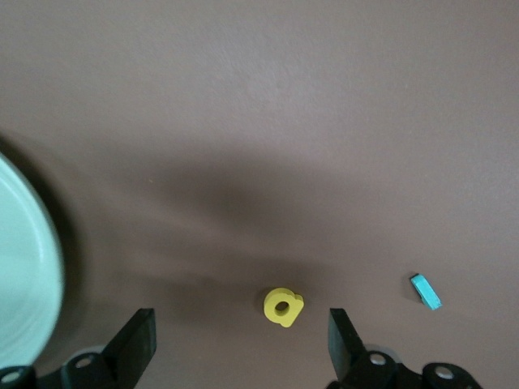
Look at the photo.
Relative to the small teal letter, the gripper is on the left.
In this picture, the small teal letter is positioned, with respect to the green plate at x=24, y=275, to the right.
